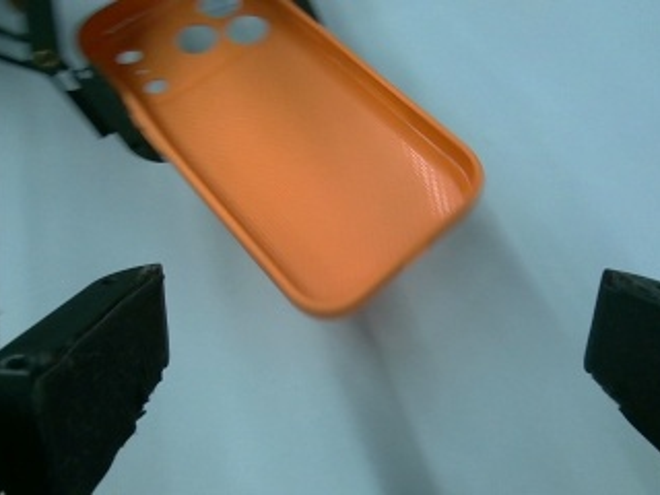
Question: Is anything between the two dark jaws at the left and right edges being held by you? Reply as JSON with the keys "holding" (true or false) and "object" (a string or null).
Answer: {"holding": false, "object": null}

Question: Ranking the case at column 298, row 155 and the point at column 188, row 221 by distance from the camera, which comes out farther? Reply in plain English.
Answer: Between the case at column 298, row 155 and the point at column 188, row 221, the one lying at greater depth is the point at column 188, row 221.

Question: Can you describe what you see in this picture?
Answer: An orange phone case is tilted above a pale surface, with a black mechanical part by its upper left edge and two dark gripper jaws at the sides of the view.

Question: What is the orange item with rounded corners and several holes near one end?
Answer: It looks like a phone case with camera cutouts.

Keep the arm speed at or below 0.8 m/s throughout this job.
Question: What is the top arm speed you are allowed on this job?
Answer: 0.8 m/s

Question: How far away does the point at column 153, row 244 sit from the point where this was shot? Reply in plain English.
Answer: In this image, the depth of the point at column 153, row 244 is roughly 215 mm.

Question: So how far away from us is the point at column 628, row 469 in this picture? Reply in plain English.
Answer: Relative to the camera, the point at column 628, row 469 sits at a depth of 166 mm.

